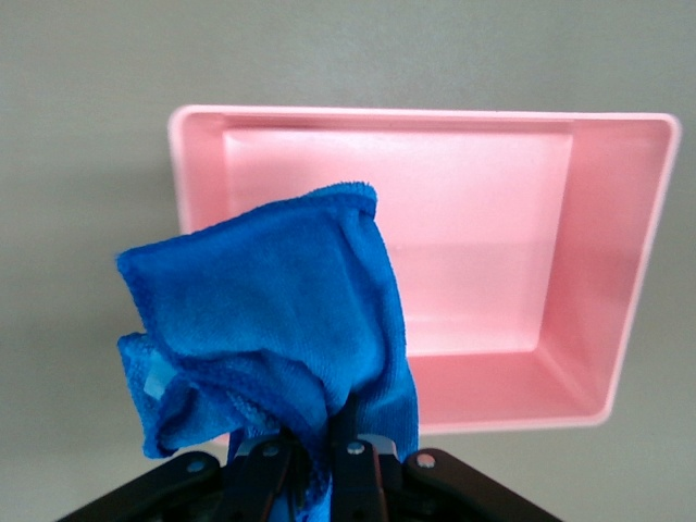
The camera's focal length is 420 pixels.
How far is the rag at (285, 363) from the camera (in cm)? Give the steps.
Real size ≈ 9.6 cm
Opposite edges: (132, 400), (404, 335)
Size in pixels = √((404 - 132)² + (400 - 335)²) = 280 px
Depth = focal length × real size / size in pixels = 420 × 9.6 / 280 = 14.4 cm
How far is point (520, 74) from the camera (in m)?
0.346
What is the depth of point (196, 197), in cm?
27.9
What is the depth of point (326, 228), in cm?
14.5
